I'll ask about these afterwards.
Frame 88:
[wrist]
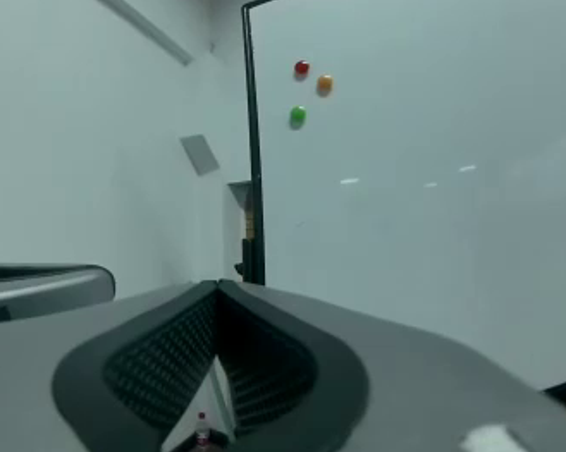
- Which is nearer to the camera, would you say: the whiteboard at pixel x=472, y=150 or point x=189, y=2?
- The whiteboard at pixel x=472, y=150.
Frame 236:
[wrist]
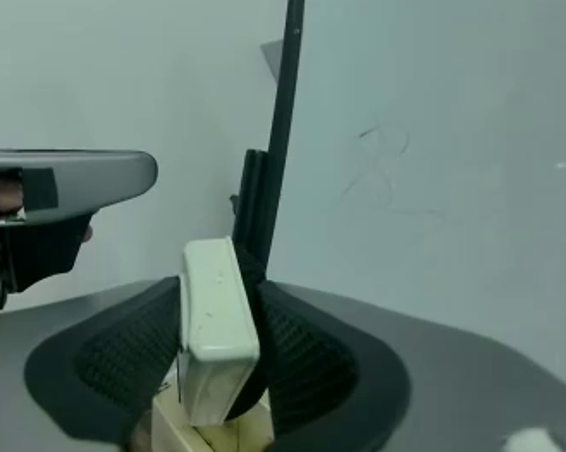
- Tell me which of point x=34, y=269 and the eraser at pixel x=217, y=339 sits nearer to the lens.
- The eraser at pixel x=217, y=339.
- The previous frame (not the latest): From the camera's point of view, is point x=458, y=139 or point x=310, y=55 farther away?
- Point x=310, y=55.
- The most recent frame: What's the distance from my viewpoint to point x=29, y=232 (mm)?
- 113 millimeters.
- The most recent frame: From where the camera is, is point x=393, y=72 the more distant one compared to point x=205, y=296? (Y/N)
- Y.
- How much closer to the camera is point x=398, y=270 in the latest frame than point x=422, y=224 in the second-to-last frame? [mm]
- 234 millimeters.
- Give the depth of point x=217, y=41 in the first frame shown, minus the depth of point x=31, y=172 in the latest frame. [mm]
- 1241 millimeters.
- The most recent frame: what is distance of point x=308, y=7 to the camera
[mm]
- 181 millimeters.
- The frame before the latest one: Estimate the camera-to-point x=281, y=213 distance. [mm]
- 467 millimeters.
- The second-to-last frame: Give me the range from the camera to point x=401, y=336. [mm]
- 71 millimeters.
